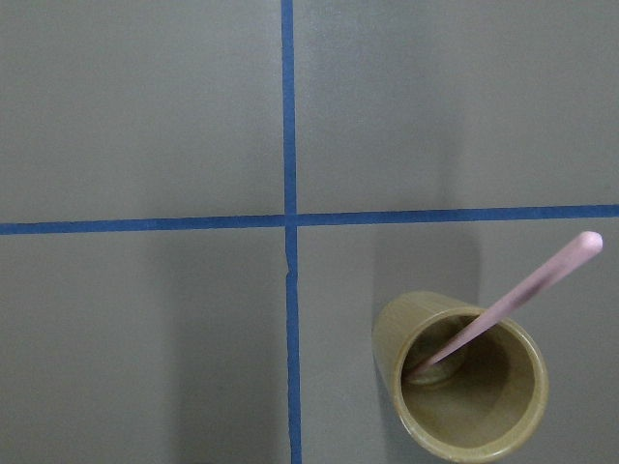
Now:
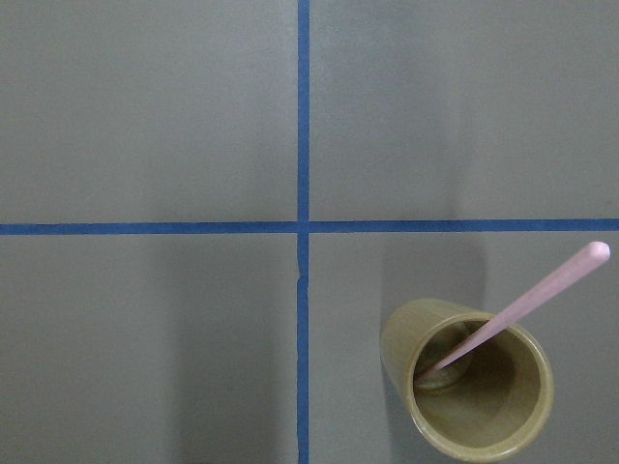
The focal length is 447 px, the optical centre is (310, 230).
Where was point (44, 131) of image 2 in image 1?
[23, 127]
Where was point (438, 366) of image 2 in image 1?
[431, 361]
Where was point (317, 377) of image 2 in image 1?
[308, 374]
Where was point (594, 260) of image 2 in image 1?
[586, 251]
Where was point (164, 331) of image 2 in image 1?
[151, 329]
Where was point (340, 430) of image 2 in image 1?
[333, 428]
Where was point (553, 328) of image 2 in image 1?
[551, 319]
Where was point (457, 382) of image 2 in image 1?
[452, 377]
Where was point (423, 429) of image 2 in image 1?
[411, 430]
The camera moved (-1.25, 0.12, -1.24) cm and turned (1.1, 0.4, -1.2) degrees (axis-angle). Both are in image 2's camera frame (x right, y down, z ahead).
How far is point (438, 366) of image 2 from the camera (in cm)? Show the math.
In image 1: (431, 361)
Lens distortion: small
Corrected for the turn = (431, 361) rotated by (-1.1, -0.4, 1.2) degrees = (425, 373)
Disparity in x = 425 - 438 = -13 px
Pixels from centre = 425 - 310 = 115 px
Depth = (focal length · move right - pixels from centre · move ahead) / disparity = (447 · (-1.25) - 115 · (-1.24)) / (-13) = (-558.75 - (-142.6)) / (-13) = -416.15 / (-13) = 32.0 cm
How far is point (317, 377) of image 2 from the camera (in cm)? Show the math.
In image 1: (308, 374)
Lens distortion: small
Corrected for the turn = (308, 374) rotated by (-1.1, -0.4, 1.2) degrees = (302, 383)
Disparity in x = 302 - 317 = -15 px
Pixels from centre = 302 - 310 = -8 px
Depth = (focal length · move right - pixels from centre · move ahead) / disparity = (447 · (-1.25) - (-8) · (-1.24)) / (-15) = (-558.75 - 9.92) / (-15) = -568.67 / (-15) = 37.9 cm
